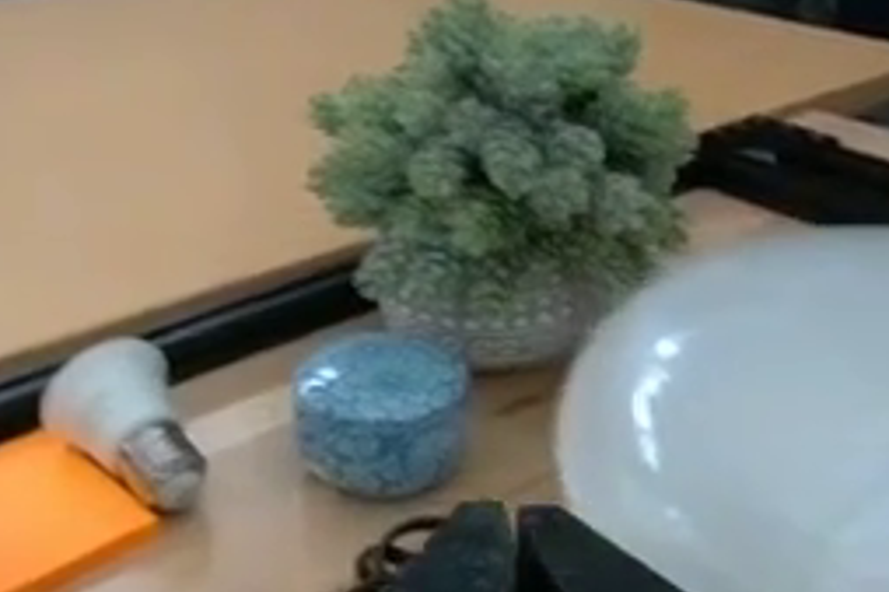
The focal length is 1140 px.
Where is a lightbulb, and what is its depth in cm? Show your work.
Position in the image: (106, 401)
Edges: (68, 362), (204, 466)
Size in the image = sqrt((204 - 68)**2 + (466 - 362)**2) = 171 px
True size ~ 6.1 cm
Distance = focal length * true size / size in the image = 1140 * 6.1 / 171 = 40.7 cm
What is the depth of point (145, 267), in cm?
57.5
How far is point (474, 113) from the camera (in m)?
0.398
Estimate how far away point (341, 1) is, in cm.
110.0
